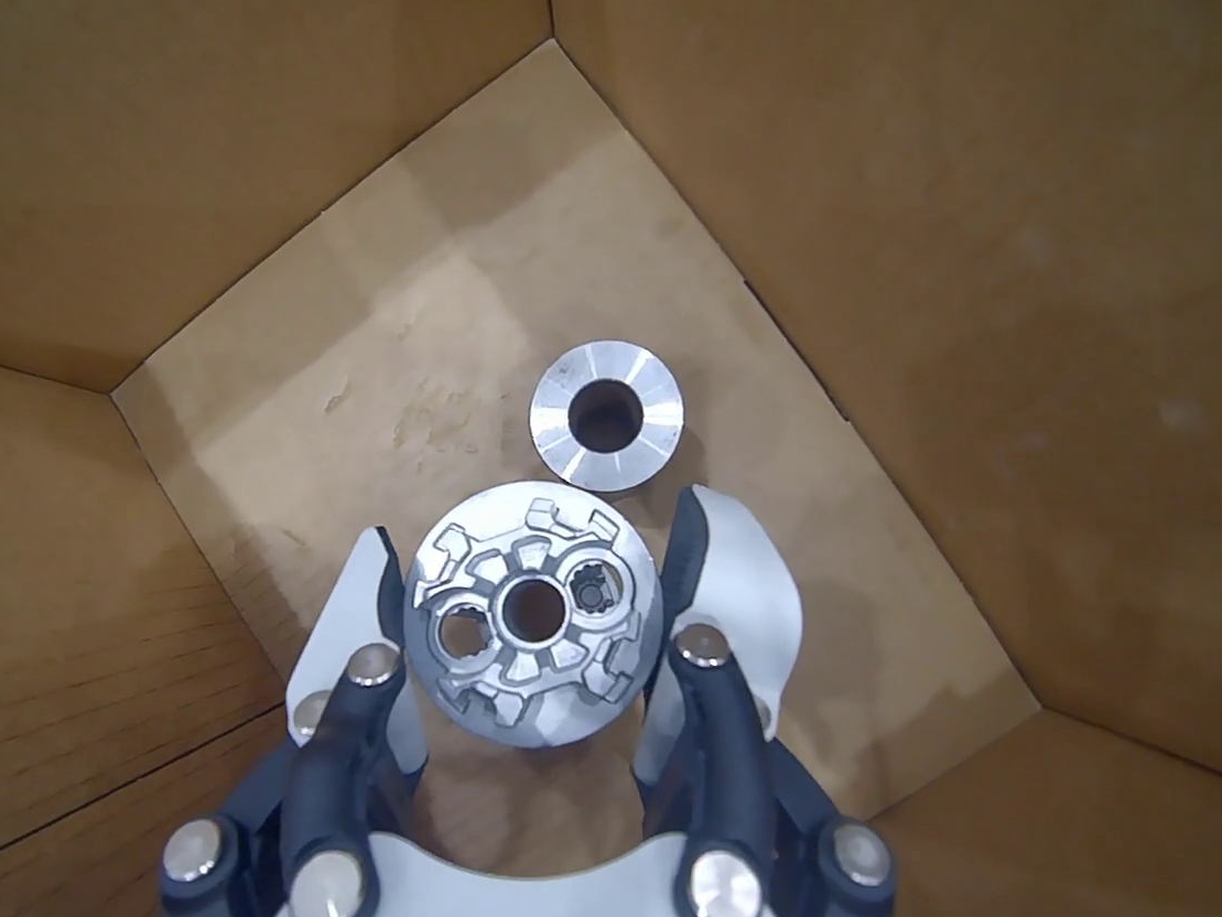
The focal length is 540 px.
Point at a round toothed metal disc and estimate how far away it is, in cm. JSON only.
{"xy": [531, 614], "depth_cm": 10.9}
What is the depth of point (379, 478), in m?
0.188
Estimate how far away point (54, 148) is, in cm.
12.2
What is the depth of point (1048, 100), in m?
0.066
